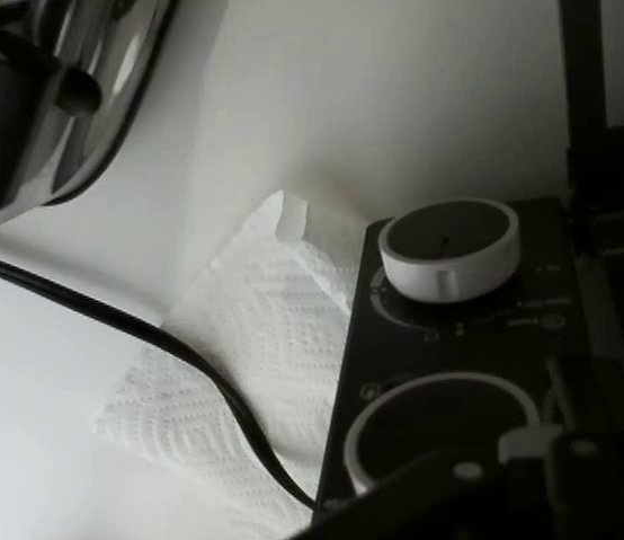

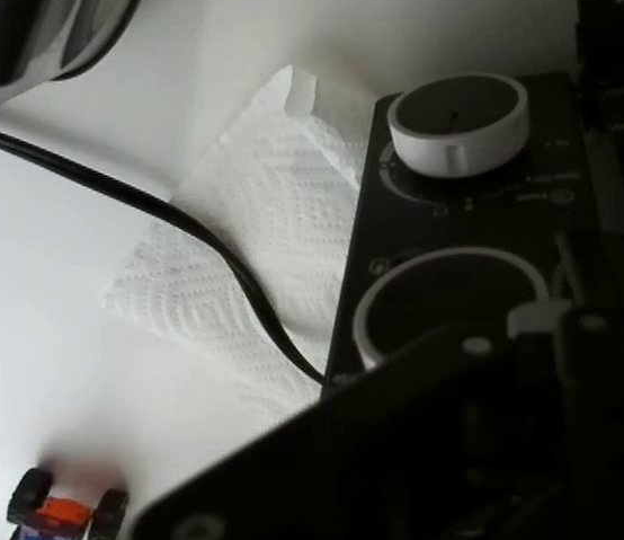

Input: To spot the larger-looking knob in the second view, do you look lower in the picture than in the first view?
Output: no
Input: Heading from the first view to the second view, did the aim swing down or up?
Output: down
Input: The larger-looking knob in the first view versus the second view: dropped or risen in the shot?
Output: dropped
